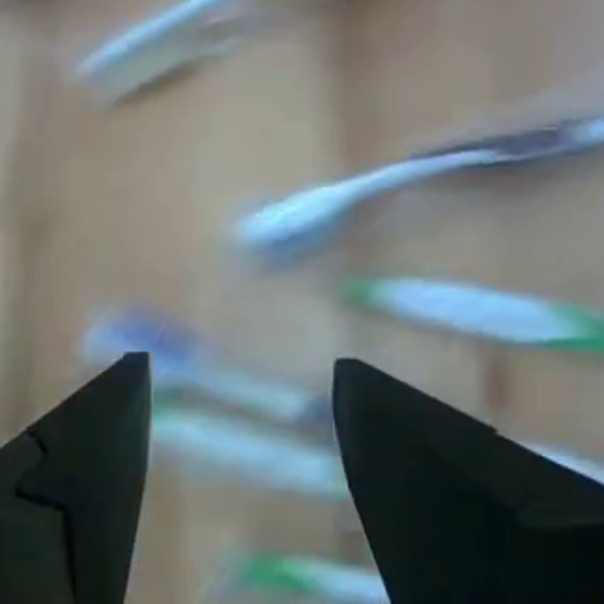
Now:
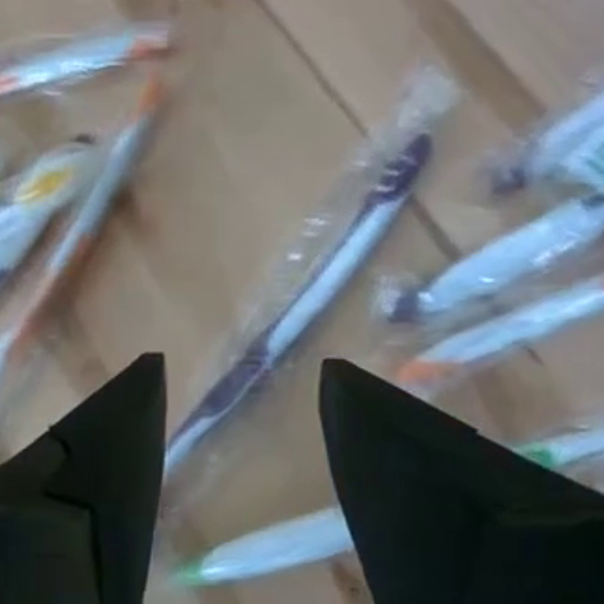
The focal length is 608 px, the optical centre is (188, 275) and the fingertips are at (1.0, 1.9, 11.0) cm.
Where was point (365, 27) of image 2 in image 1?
out of view
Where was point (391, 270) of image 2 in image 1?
out of view
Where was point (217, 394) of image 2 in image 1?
[497, 144]
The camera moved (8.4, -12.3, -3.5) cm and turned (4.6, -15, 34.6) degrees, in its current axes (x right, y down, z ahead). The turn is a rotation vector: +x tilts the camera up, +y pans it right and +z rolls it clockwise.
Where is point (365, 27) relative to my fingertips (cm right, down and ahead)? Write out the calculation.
Match in image 1: out of view, so can't triangulate
Depth ≈ 19.6 cm
Right of the camera = (x − centre x) × depth ÷ focal length = (365 − 188) × 19.6 ÷ 608 = 5.7 cm
Down from the camera = (y − centre y) × depth ÷ focal length = (27 − 275) × 19.6 ÷ 608 = -8.0 cm
From the fingertips = (right, down, depth) − fingertips = (5.7, -8.0, 19.6) − (1.0, 1.9, 11.0) = (4.7, -9.9, 8.6) cm
If I closed now, would that point be between the fingertips? no
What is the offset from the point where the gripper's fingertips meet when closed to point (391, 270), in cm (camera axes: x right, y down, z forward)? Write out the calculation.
Match in image 1: out of view, so can't triangulate
Depth ≈ 18.6 cm
Right of the camera = (x − centre x) × depth ÷ focal length = (391 − 188) × 18.6 ÷ 608 = 6.2 cm
Down from the camera = (y − centre y) × depth ÷ focal length = (270 − 275) × 18.6 ÷ 608 = -0.2 cm
From the fingertips = (right, down, depth) − fingertips = (6.2, -0.2, 18.6) − (1.0, 1.9, 11.0) = (5.2, -2.1, 7.6) cm
If I closed now, would that point be between the fingertips? no
